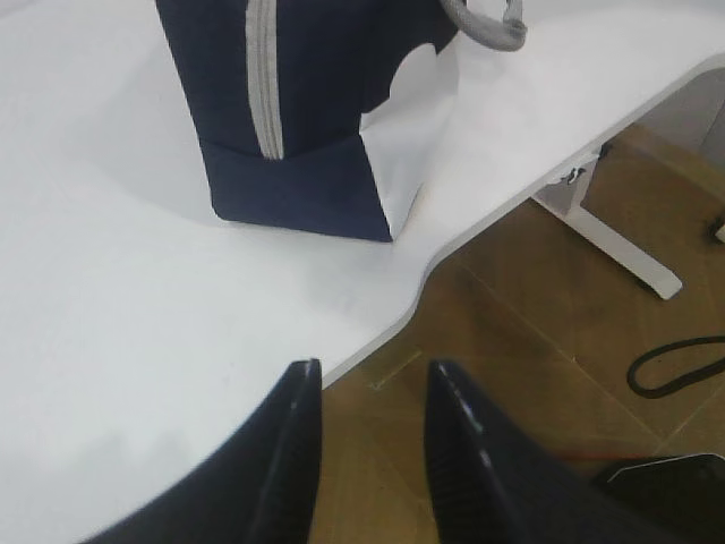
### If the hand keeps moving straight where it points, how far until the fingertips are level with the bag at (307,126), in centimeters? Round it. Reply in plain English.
Close to 22 centimeters.

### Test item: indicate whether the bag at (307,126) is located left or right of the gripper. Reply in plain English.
Hmm, left.

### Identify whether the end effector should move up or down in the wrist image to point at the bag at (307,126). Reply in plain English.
I'd say up.

